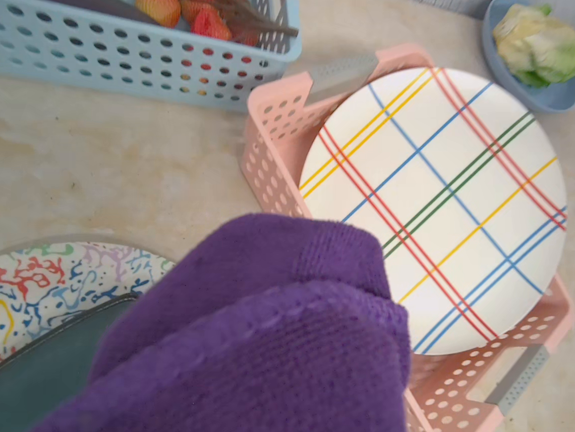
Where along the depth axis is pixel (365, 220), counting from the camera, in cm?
30.9 centimeters.

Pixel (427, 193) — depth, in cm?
31.2 centimeters.

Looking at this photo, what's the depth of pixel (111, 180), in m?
0.278 meters.

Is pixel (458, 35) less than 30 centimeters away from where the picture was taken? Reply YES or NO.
NO.

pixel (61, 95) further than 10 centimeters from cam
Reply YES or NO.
YES.

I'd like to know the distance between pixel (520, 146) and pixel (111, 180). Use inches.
14.2 inches.

